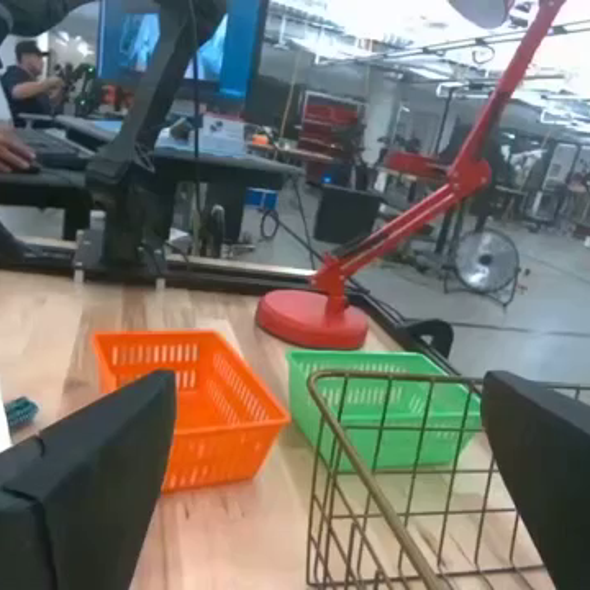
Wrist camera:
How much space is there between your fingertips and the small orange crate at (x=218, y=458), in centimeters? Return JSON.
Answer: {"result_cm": 27.4}
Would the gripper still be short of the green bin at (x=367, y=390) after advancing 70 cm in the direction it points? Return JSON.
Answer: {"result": false}
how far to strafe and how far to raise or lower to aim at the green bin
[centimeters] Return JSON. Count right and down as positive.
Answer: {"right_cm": 6.9, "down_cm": 19.7}
